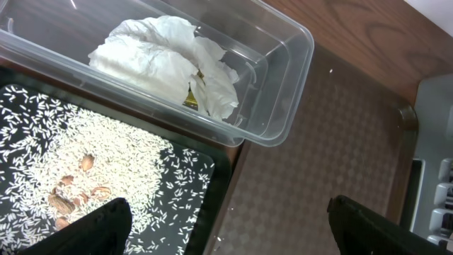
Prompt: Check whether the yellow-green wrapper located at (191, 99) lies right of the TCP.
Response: no

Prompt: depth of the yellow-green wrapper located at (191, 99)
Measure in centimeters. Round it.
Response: It's 25 cm away.

